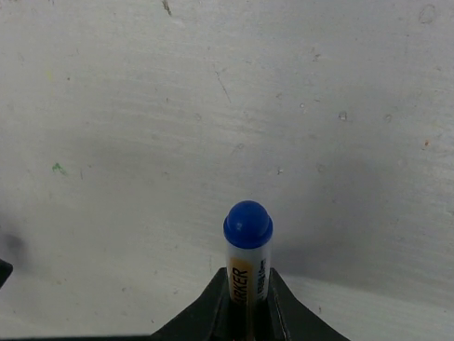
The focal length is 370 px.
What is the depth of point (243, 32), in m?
0.110
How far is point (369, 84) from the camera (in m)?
0.108
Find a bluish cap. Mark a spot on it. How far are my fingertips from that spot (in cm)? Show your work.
Where the fingertips would meet: at (248, 253), depth ≈ 14.9 cm
Bluish cap: at (247, 222), depth ≈ 8.6 cm
Ahead = object depth - fingertip depth = 8.6 - 14.9 = -6.3 cm
Right of the fingertips ≈ 0.0 cm
Down from the fingertips ≈ -1.5 cm
Straight-line distance = √(ahead² + right² + down²) = √((-6.3)² + 0.0² + (-1.5)²) = 6.5 cm
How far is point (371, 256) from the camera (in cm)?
13.7
